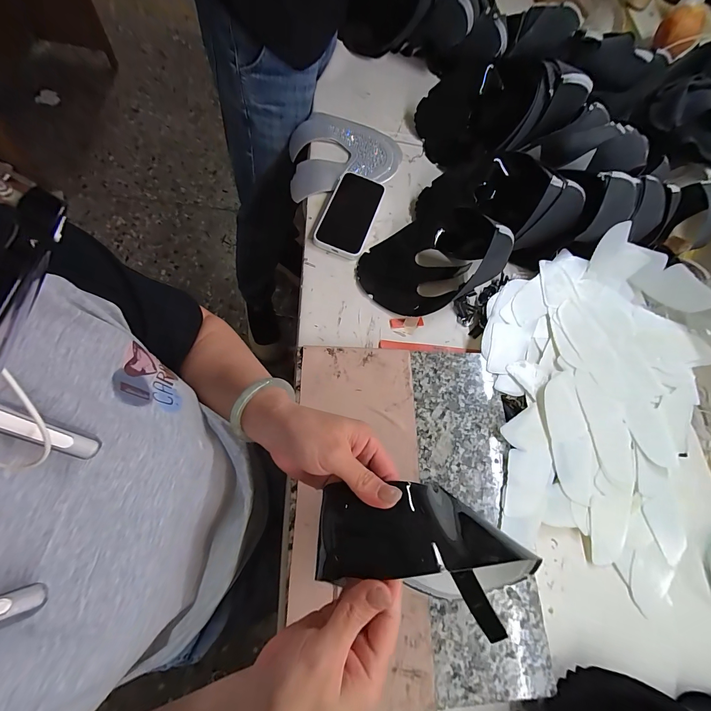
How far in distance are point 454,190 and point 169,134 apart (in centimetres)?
159.0

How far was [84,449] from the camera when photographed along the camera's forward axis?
0.195 m

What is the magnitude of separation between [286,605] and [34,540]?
239mm

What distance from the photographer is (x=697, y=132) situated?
62.1cm

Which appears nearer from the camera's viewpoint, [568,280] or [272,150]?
[568,280]

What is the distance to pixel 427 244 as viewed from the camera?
1.825 feet

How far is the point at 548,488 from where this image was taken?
0.426m

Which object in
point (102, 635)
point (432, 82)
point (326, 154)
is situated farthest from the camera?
point (432, 82)

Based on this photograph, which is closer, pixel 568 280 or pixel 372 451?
pixel 372 451

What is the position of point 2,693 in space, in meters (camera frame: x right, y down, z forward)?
(-0.171, 0.163, 0.163)

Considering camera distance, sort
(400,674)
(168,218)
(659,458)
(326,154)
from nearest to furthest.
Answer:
(400,674) → (659,458) → (326,154) → (168,218)

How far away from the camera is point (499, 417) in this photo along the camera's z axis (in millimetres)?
451

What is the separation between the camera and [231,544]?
0.382 meters

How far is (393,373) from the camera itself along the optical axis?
0.454 metres

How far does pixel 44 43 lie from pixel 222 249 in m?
1.358

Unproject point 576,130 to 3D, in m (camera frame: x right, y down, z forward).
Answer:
(0.378, -0.386, 0.577)

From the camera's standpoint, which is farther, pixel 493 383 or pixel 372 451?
pixel 493 383

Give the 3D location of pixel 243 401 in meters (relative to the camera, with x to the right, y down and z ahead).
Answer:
(-0.104, 0.043, 0.311)

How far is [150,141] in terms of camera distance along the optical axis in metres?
1.542

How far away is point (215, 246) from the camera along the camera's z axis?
4.466 feet

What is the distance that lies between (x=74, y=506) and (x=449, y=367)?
409mm

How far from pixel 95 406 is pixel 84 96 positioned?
84.59 inches

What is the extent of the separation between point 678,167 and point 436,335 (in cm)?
65.5
